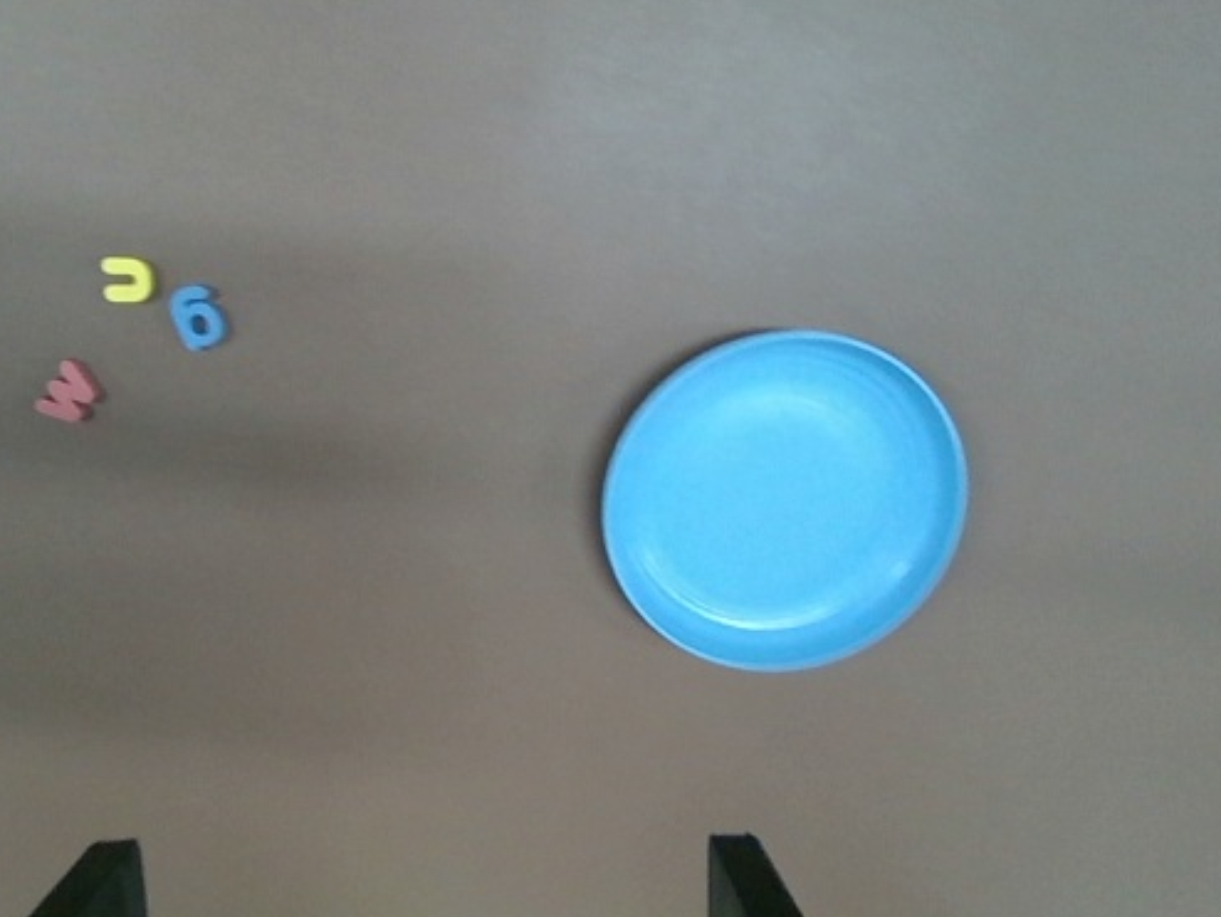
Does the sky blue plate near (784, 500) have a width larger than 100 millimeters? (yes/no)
yes

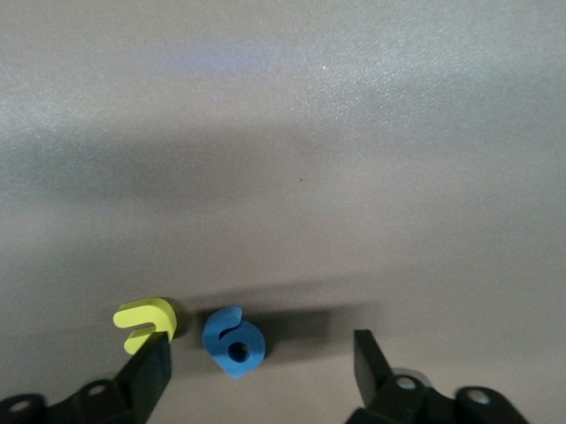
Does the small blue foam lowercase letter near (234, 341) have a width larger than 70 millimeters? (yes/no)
no

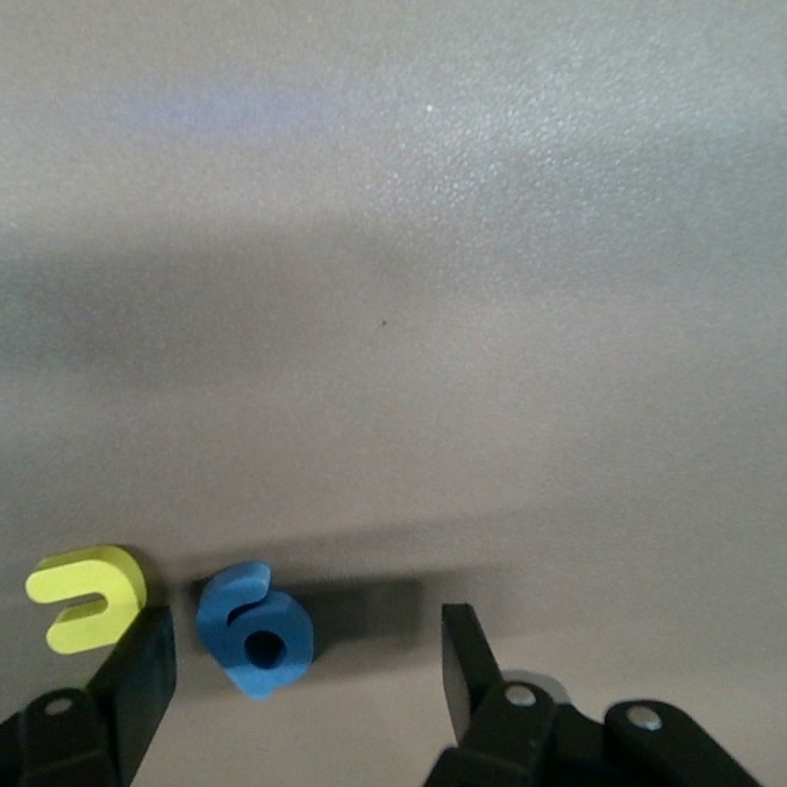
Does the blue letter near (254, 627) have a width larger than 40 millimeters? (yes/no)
no

